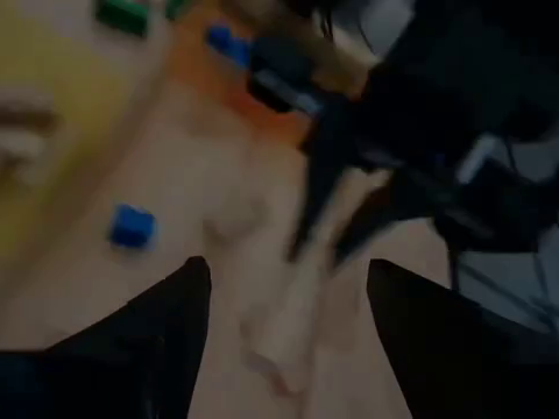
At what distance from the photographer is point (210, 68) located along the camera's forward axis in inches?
17.29

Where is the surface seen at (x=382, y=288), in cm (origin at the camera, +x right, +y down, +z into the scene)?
(2.6, 2.0, 9.8)

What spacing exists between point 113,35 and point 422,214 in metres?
0.418

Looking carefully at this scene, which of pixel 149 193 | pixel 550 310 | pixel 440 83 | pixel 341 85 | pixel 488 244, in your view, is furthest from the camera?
pixel 550 310

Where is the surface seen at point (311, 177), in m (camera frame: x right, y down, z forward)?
(0.017, -0.017, 0.207)

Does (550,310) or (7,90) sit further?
(550,310)

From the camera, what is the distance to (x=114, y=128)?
0.377m

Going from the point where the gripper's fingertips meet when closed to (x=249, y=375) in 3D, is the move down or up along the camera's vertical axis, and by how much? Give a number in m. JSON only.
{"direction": "down", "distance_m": 0.125}

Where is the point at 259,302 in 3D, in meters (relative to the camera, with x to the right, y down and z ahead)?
(-0.020, 0.090, 0.366)

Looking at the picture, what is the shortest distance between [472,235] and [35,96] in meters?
0.359

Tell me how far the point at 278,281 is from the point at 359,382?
0.129 meters

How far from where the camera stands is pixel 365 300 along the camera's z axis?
43.7cm

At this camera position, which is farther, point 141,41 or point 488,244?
point 141,41

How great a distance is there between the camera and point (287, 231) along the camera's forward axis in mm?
428

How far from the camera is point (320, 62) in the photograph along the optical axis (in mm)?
595

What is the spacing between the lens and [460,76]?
0.162m

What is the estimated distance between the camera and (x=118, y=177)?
35.3 centimetres

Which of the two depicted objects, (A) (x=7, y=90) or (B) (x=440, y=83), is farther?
(A) (x=7, y=90)

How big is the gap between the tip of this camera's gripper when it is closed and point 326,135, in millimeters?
110

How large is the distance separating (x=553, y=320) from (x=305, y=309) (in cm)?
227.9

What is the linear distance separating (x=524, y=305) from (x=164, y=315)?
2389 mm

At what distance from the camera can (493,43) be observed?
0.156 meters

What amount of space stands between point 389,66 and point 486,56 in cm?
5.0

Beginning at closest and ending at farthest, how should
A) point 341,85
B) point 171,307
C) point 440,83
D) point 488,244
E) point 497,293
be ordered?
point 171,307, point 440,83, point 488,244, point 341,85, point 497,293

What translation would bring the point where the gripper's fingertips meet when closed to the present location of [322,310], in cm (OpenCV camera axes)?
(4.0, 8.6, 28.9)

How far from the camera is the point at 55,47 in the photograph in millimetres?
326

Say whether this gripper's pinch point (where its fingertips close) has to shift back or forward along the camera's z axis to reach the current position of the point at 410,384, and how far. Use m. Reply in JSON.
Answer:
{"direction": "back", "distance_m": 0.024}
